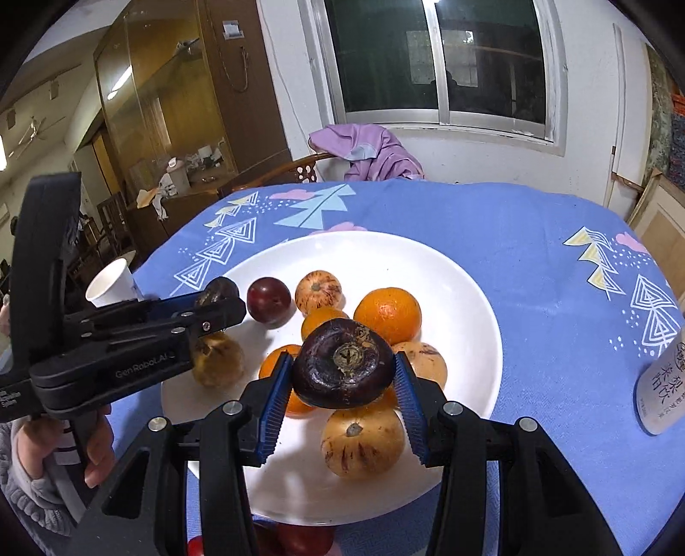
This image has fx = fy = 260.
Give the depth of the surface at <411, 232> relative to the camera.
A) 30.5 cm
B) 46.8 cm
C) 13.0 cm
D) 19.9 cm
A)
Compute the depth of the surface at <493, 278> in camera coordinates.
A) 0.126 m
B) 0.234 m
B)
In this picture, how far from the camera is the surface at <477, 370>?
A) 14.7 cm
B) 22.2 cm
A)
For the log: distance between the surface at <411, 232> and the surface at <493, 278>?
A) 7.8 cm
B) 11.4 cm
B)
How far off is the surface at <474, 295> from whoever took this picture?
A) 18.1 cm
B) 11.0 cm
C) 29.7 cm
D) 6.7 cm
A)
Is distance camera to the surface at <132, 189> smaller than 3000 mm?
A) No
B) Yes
B)
